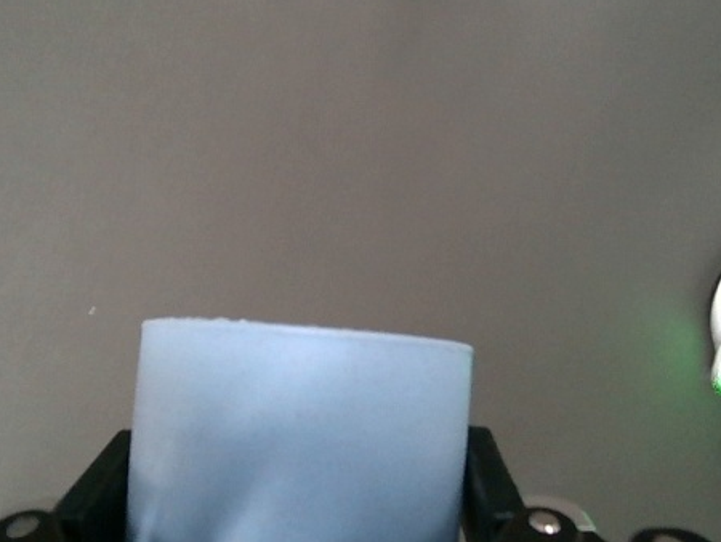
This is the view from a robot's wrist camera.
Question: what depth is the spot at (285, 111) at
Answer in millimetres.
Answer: 506 mm.

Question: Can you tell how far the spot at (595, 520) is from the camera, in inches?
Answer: 24.9 in.

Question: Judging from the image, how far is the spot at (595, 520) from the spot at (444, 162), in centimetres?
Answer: 38.8 cm.

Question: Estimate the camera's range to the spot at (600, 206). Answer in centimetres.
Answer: 54.9 cm.

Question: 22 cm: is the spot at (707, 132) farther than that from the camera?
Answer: Yes.

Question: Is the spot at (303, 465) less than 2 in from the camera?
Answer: No.

